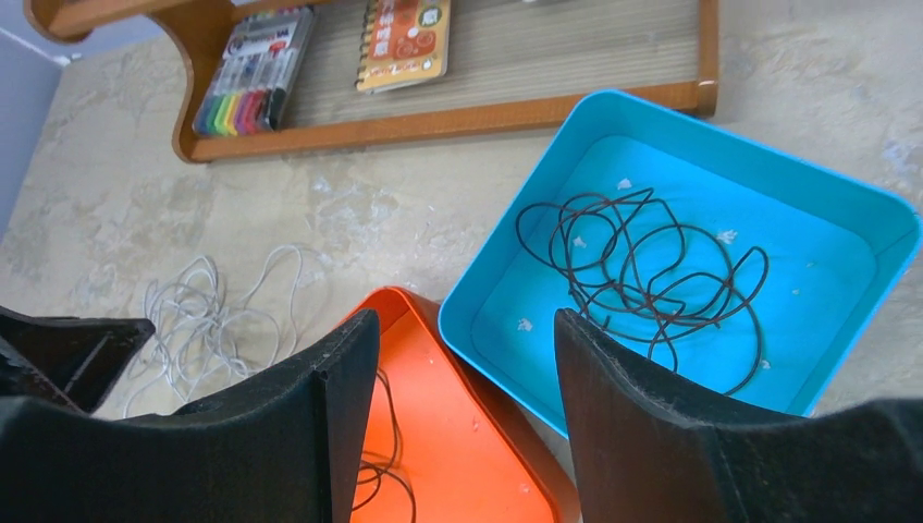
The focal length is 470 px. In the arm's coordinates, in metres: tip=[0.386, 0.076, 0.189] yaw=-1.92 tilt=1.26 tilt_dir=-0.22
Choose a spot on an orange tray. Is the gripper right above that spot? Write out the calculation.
Orange tray: at (479, 467)
Spot straight below the gripper: (575, 376)
Offset right in the image ~ -0.067 m
Offset up in the image ~ -0.055 m
Image right, in the arm's axes = (cos(yaw), sin(yaw)) = (cos(-1.92), sin(-1.92)) = (-0.342, -0.940)
Image up, in the arm's axes = (-sin(yaw), cos(yaw)) = (0.940, -0.342)
Move = offset right * image right + offset up * image up = -0.067 * (-0.342, -0.940) + (-0.055) * (0.940, -0.342) = (-0.029, 0.082) m
New position = tip + move = (0.386, 0.076) + (-0.029, 0.082) = (0.357, 0.158) m
Length of the move = sqrt((-0.029)**2 + 0.082**2) = 0.087 m
Lined up (within 0.02 m)? 0.087 >= 0.02, so no
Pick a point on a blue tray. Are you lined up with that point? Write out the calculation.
Blue tray: at (835, 229)
Spot straight below the gripper: (575, 376)
Offset right in the image ~ 0.156 m
Offset up in the image ~ 0.074 m
Image right, in the arm's axes = (cos(yaw), sin(yaw)) = (cos(-1.92), sin(-1.92)) = (-0.342, -0.940)
Image up, in the arm's axes = (-sin(yaw), cos(yaw)) = (0.940, -0.342)
Move = offset right * image right + offset up * image up = 0.156 * (-0.342, -0.940) + 0.074 * (0.940, -0.342) = (0.016, -0.172) m
New position = tip + move = (0.386, 0.076) + (0.016, -0.172) = (0.402, -0.096) m
Length of the move = sqrt(0.016**2 + (-0.172)**2) = 0.173 m
Lined up (within 0.02 m)? 0.173 >= 0.02, so no
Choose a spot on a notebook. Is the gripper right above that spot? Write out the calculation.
Notebook: at (405, 33)
Spot straight below the gripper: (575, 376)
Offset right in the image ~ -0.113 m
Offset up in the image ~ 0.289 m
Image right, in the arm's axes = (cos(yaw), sin(yaw)) = (cos(-1.92), sin(-1.92)) = (-0.342, -0.940)
Image up, in the arm's axes = (-sin(yaw), cos(yaw)) = (0.940, -0.342)
Move = offset right * image right + offset up * image up = -0.113 * (-0.342, -0.940) + 0.289 * (0.940, -0.342) = (0.310, 0.007) m
New position = tip + move = (0.386, 0.076) + (0.310, 0.007) = (0.696, 0.083) m
Length of the move = sqrt(0.310**2 + 0.007**2) = 0.310 m
Lined up (within 0.02 m)? 0.310 >= 0.02, so no
